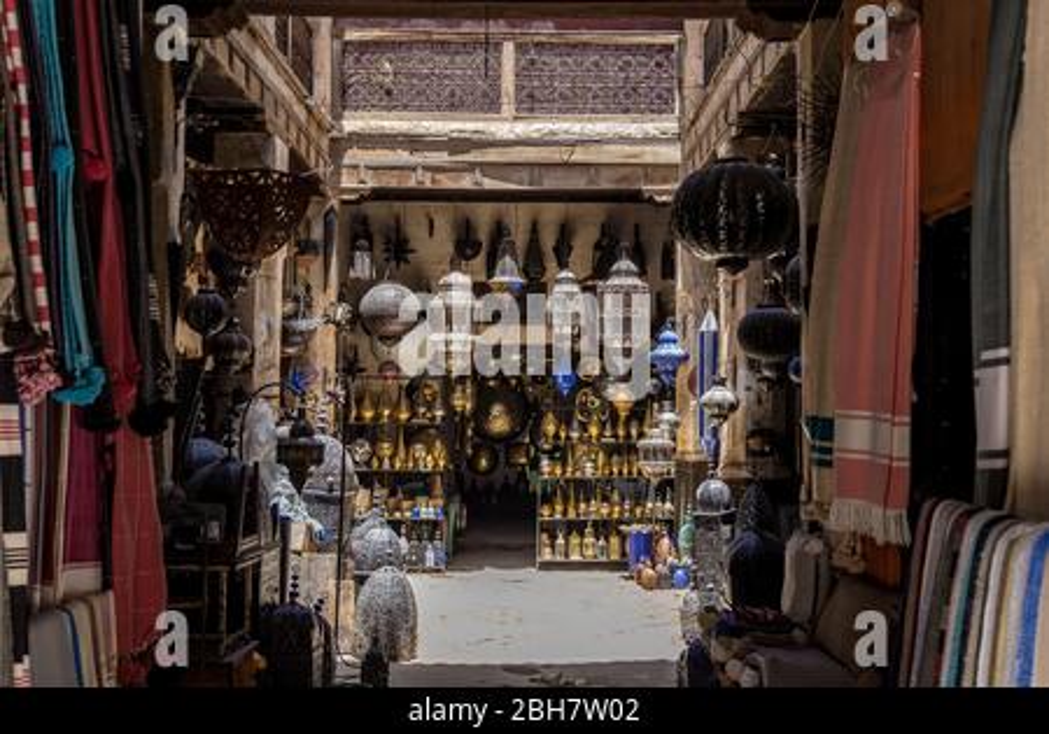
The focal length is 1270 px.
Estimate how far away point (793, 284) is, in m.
6.12
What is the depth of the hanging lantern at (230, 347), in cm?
667.6
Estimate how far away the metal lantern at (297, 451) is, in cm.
579.7
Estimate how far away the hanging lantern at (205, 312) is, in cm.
633.2
